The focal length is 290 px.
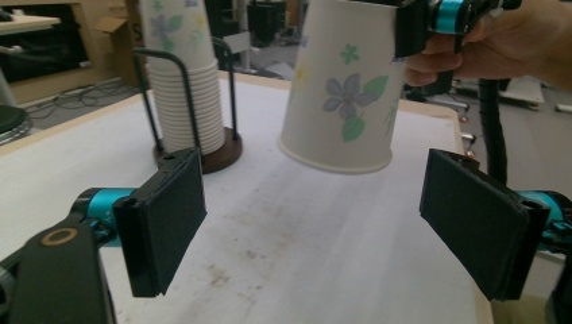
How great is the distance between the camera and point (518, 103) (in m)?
2.56

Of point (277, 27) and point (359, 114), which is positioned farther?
point (277, 27)

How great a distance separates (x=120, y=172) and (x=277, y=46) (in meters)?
3.81

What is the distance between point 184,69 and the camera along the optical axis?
26.8 cm

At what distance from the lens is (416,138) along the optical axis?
16.68 inches

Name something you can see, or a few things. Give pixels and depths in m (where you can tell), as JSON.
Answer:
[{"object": "wire cup holder", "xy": [196, 145]}, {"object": "held cup", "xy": [341, 92], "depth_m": 0.143}]

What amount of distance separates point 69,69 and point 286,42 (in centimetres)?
246.0

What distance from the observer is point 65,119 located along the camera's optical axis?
196.0cm

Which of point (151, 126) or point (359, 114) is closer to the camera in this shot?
point (359, 114)

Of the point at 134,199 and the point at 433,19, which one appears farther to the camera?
the point at 433,19

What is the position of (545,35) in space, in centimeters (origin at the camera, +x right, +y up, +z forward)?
(18.6, 9.0, 20.9)

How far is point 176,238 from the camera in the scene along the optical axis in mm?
81

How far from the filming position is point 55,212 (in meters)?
0.27

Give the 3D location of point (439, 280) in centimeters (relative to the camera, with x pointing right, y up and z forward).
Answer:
(11.6, -8.9, 22.0)

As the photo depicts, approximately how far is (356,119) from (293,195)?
16.7 cm

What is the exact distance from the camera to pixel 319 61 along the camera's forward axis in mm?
144

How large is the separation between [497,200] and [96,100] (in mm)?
2727

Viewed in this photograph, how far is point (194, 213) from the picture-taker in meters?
0.10
